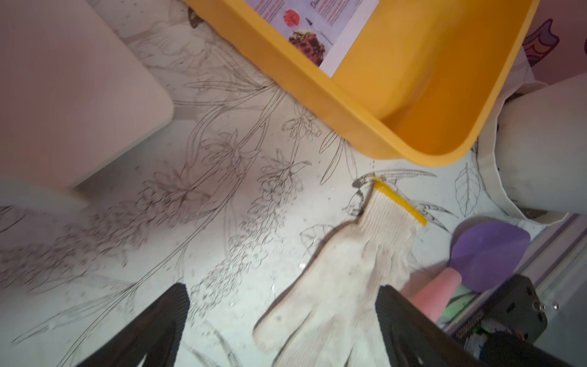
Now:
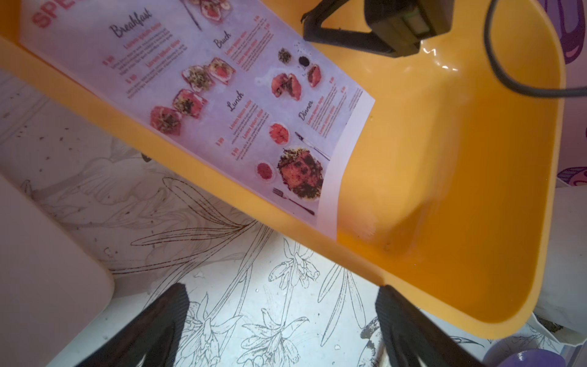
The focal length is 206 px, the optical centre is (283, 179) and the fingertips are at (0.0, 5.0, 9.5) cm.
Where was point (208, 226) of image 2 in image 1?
[237, 82]
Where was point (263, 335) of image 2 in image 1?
[276, 167]
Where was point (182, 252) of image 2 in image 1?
[219, 97]
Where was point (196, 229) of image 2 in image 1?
[229, 83]
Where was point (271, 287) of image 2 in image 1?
[283, 134]
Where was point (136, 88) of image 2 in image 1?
out of view
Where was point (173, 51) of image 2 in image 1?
out of view
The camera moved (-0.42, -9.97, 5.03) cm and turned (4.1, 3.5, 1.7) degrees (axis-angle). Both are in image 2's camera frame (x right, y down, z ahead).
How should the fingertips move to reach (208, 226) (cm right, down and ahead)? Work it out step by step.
Same point in image 1: (237, 82)
Lens distortion: small, but non-square pixels can throw off triangulation
Depth ≈ 14.3 cm
Right of the camera ≈ -5.2 cm
Down from the camera ≈ 3.0 cm
From the fingertips = (right, down, depth) - fingertips = (-5.2, 3.0, 14.3) - (0.0, 5.0, 9.5) = (-5.2, -2.0, 4.8) cm
Between the fingers? no
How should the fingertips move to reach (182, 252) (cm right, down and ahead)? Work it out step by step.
Same point in image 1: (219, 97)
Lens distortion: small, but non-square pixels can throw off triangulation
Depth ≈ 13.7 cm
Right of the camera ≈ -6.7 cm
Down from the camera ≈ 4.5 cm
From the fingertips = (right, down, depth) - fingertips = (-6.7, 4.5, 13.7) - (0.0, 5.0, 9.5) = (-6.7, -0.5, 4.2) cm
Between the fingers? no
